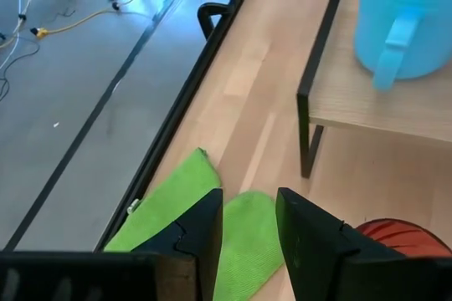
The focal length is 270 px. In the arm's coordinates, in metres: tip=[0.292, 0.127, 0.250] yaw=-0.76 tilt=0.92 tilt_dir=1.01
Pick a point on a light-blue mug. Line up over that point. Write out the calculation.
Light-blue mug: at (408, 34)
Spot straight below the gripper: (290, 278)
Error right in the picture ≈ 0.104 m
Error up in the picture ≈ 0.118 m
Picture right, in the arm's axes = (cos(yaw), sin(yaw)) = (cos(-0.76), sin(-0.76)) = (0.725, -0.689)
Picture up, in the arm's axes = (-sin(yaw), cos(yaw)) = (0.689, 0.725)
Move = error right * picture right + error up * picture up = 0.104 * (0.725, -0.689) + 0.118 * (0.689, 0.725) = (0.157, 0.014) m
New position = tip + move = (0.292, 0.127) + (0.157, 0.014) = (0.449, 0.141) m
Distance to move = sqrt(0.157^2 + 0.014^2) = 0.158 m
Lined up before the move (within 0.02 m)? 0.158 >= 0.02, so no
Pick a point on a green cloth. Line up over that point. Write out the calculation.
Green cloth: at (179, 193)
Spot straight below the gripper: (290, 278)
Error right in the picture ≈ -0.148 m
Error up in the picture ≈ 0.118 m
Picture right, in the arm's axes = (cos(yaw), sin(yaw)) = (cos(-0.76), sin(-0.76)) = (0.725, -0.689)
Picture up, in the arm's axes = (-sin(yaw), cos(yaw)) = (0.689, 0.725)
Move = error right * picture right + error up * picture up = -0.148 * (0.725, -0.689) + 0.118 * (0.689, 0.725) = (-0.026, 0.188) m
New position = tip + move = (0.292, 0.127) + (-0.026, 0.188) = (0.266, 0.315) m
Distance to move = sqrt((-0.026)^2 + 0.188^2) = 0.190 m
Lined up before the move (within 0.02 m)? 0.190 >= 0.02, so no
